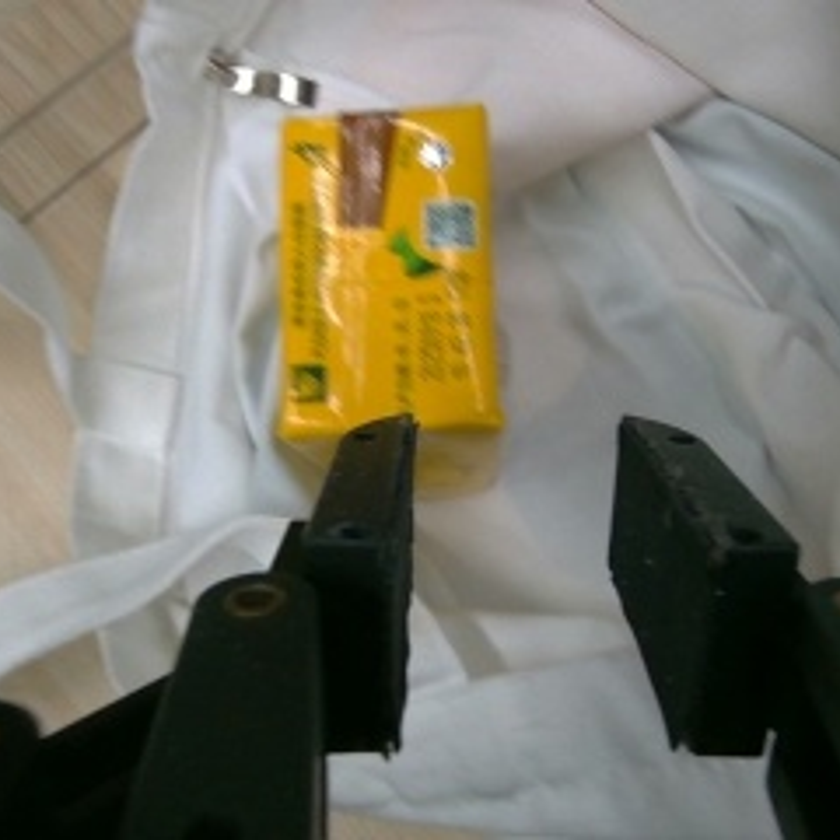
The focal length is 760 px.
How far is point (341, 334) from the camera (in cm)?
13.5
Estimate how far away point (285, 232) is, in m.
0.140
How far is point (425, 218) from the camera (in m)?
0.138
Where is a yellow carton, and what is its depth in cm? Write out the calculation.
Position in the image: (386, 201)
Opposite edges: (281, 297), (491, 297)
Span in the image = 491 - 281 = 210 px
True span ≈ 3.8 cm
Distance from the camera = focal length * true span / span in the image = 760 * 3.8 / 210 = 13.8 cm
